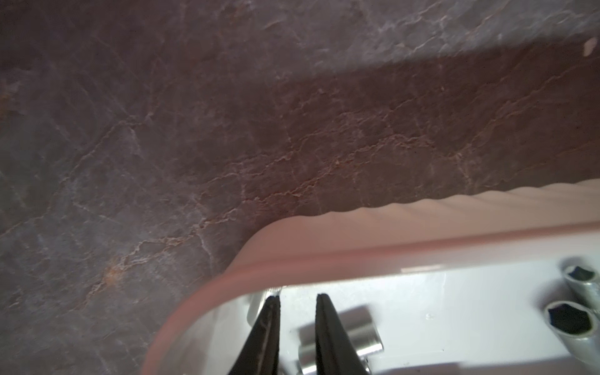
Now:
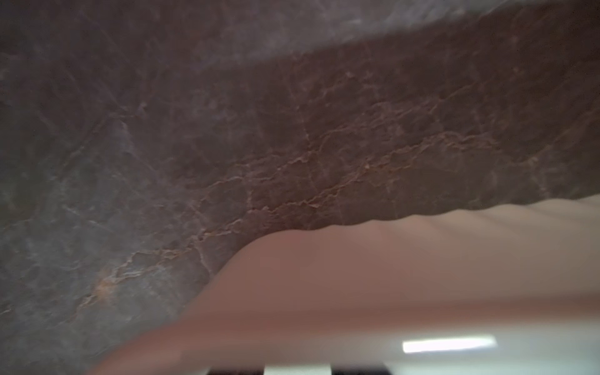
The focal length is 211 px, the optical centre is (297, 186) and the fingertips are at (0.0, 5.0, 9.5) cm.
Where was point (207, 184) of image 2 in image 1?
[206, 180]
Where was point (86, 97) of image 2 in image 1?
[98, 108]
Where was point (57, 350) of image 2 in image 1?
[66, 336]
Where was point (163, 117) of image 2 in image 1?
[168, 124]
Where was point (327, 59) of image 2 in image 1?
[303, 78]
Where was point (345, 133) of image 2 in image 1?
[319, 136]
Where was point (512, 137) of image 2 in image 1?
[442, 138]
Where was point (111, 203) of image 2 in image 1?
[120, 199]
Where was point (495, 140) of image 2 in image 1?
[431, 140]
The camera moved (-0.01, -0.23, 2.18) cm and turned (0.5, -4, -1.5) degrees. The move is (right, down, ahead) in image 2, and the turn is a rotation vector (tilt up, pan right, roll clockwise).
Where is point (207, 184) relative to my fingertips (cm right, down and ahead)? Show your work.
Match in image 1: (206, 180)
Lens distortion: small
Without the rotation = (206, 180) rotated by (-0.5, 4, 1.5) degrees = (223, 180)
Disparity in x = 223 - 207 = 16 px
Pixels from centre = 223 - 297 = -74 px
Depth = (focal length * move right - pixels from centre * move ahead) / disparity = (211 * (-0.01) - (-74) * 2.18) / 16 = (-2.11 - (-161.32)) / 16 = 159.21 / 16 = 10.0 cm
Right of the camera = (x - centre x) * depth / focal length = (207 - 297) * 10.0 / 211 = -4.3 cm
Down from the camera = (y - centre y) * depth / focal length = (184 - 186) * 10.0 / 211 = -0.1 cm
From the fingertips = (right, down, depth) - fingertips = (-4.3, -0.1, 10.0) - (0.0, 5.0, 9.5) = (-4.3, -5.1, 0.5) cm
If I closed now, would that point be between the fingertips? no
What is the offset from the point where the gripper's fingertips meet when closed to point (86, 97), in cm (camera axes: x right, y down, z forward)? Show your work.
Match in image 1: (98, 108)
Lens distortion: small
Without the rotation = (98, 108) rotated by (-0.5, 4, 1.5) degrees = (127, 110)
Disparity in x = 127 - 86 = 41 px
Pixels from centre = 127 - 297 = -170 px
Depth = (focal length * move right - pixels from centre * move ahead) / disparity = (211 * (-0.01) - (-170) * 2.18) / 41 = (-2.11 - (-370.6)) / 41 = 368.49 / 41 = 9.0 cm
Right of the camera ≈ -9.1 cm
Down from the camera ≈ -3.5 cm
From the fingertips = (right, down, depth) - fingertips = (-9.1, -3.5, 9.0) - (0.0, 5.0, 9.5) = (-9.1, -8.5, -0.5) cm
If I closed now, would that point be between the fingertips? no
